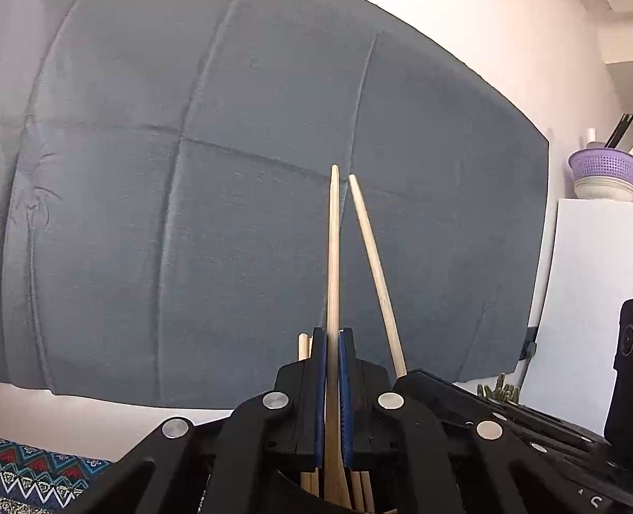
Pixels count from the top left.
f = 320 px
The image puts the point at 377,116 at a depth of 405 millimetres.
The image puts the point at 109,54 at a depth of 246 millimetres.
The image puts the point at 442,435 at a depth of 63 millimetres.
The image puts the point at 140,202 at a depth of 291 millimetres.
The image puts the point at 92,265 at a depth of 275 millimetres.
